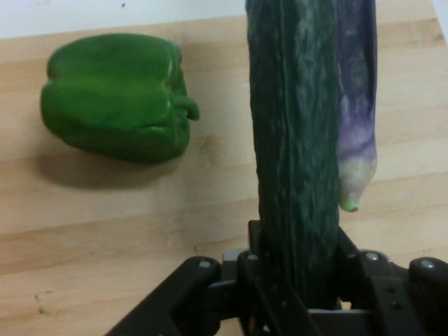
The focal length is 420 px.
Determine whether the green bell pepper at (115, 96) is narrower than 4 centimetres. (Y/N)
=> N.
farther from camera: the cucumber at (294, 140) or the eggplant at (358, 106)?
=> eggplant
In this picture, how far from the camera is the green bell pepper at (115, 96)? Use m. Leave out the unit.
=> 0.221
